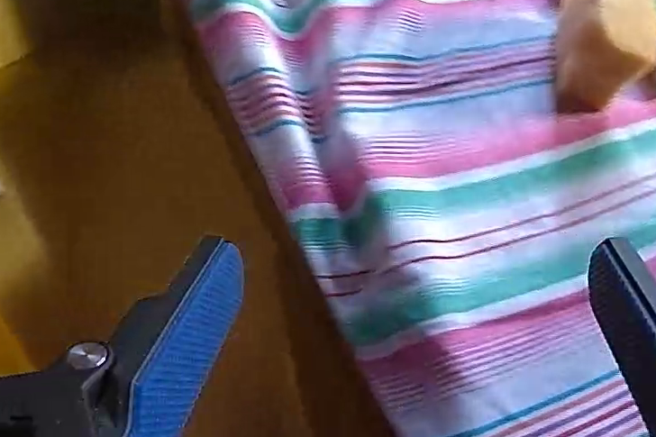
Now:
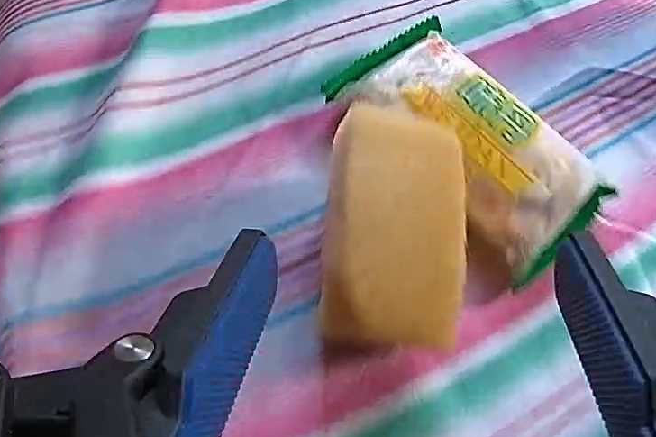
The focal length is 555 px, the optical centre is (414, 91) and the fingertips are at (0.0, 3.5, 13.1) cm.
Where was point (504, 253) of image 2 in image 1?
out of view
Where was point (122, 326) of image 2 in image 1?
[427, 75]
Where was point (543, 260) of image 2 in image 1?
out of view
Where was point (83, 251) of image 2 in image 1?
[399, 29]
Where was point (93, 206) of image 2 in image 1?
[406, 6]
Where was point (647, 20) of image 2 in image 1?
out of view
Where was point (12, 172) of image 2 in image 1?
out of view
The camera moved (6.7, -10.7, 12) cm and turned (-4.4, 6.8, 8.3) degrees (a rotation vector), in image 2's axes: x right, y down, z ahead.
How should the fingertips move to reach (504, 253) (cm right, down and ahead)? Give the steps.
Match in image 1: out of view, so can't triangulate
Estimated depth ≈ 18.5 cm
Right of the camera ≈ 3.1 cm
Down from the camera ≈ 5.6 cm
From the fingertips = (right, down, depth) - fingertips = (3.1, 5.6, 18.5) - (0.0, 3.5, 13.1) = (3.1, 2.1, 5.4) cm
Is that point where the fingertips would close? no
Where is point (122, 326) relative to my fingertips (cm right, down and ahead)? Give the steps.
Match in image 1: (427, 75)
Lens distortion: too large to triangulate
Estimated depth ≈ 15.6 cm
Right of the camera ≈ -9.8 cm
Down from the camera ≈ 7.9 cm
From the fingertips = (right, down, depth) - fingertips = (-9.8, 7.9, 15.6) - (0.0, 3.5, 13.1) = (-9.8, 4.4, 2.5) cm
Is that point where the fingertips would close? no
